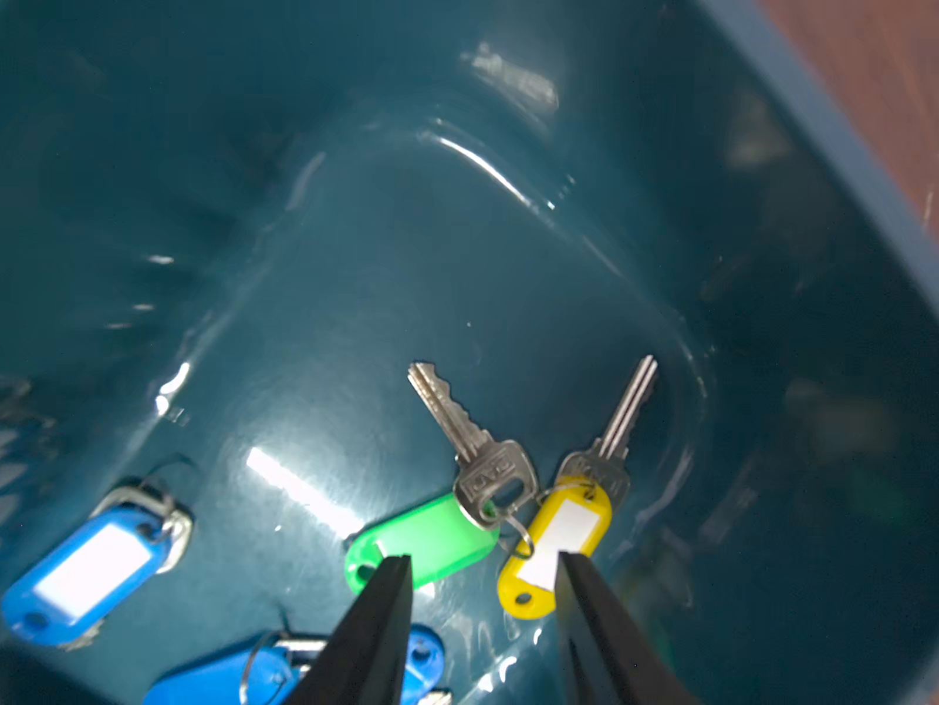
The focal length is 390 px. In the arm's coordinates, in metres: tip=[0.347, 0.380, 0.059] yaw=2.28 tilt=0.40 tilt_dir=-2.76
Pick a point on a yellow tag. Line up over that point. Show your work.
Yellow tag: at (570, 524)
Where the gripper would land: (473, 518)
Offset right in the picture ~ 0.031 m
Offset up in the picture ~ -0.003 m
Picture right, in the arm's axes = (cos(yaw), sin(yaw)) = (cos(2.28), sin(2.28)) = (-0.651, 0.759)
Picture up, in the arm's axes = (-sin(yaw), cos(yaw)) = (-0.759, -0.651)
Move = offset right * picture right + offset up * picture up = 0.031 * (-0.651, 0.759) + (-0.003) * (-0.759, -0.651) = (-0.018, 0.025) m
Target = tip + move = (0.347, 0.380) + (-0.018, 0.025) = (0.329, 0.405) m
Distance to move = sqrt((-0.018)**2 + 0.025**2) = 0.031 m
Lined up before moving (within 0.02 m)? 0.031 >= 0.02, so no
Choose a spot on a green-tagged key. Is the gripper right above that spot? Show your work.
Green-tagged key: at (445, 544)
Where the gripper would land: (473, 518)
Offset right in the picture ~ -0.009 m
Offset up in the picture ~ -0.008 m
Picture right, in the arm's axes = (cos(yaw), sin(yaw)) = (cos(2.28), sin(2.28)) = (-0.651, 0.759)
Picture up, in the arm's axes = (-sin(yaw), cos(yaw)) = (-0.759, -0.651)
Move = offset right * picture right + offset up * picture up = -0.009 * (-0.651, 0.759) + (-0.008) * (-0.759, -0.651) = (0.012, -0.002) m
Target = tip + move = (0.347, 0.380) + (0.012, -0.002) = (0.359, 0.378) m
Distance to move = sqrt(0.012**2 + (-0.002)**2) = 0.012 m
Lined up (within 0.02 m)? 0.012 < 0.02, so yes
